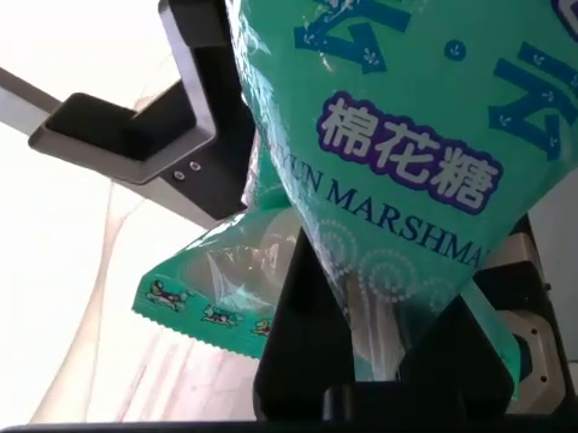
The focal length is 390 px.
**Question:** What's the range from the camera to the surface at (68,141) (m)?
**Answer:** The camera is 0.30 meters from the surface at (68,141).

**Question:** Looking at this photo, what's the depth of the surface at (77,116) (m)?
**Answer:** It's 0.31 meters away.

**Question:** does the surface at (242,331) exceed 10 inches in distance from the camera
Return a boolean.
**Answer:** False

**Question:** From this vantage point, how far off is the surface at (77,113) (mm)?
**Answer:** 313 millimeters, roughly.

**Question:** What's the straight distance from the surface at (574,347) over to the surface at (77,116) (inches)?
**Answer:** My estimate is 57 inches.

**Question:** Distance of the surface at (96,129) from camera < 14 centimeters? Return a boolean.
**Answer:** False

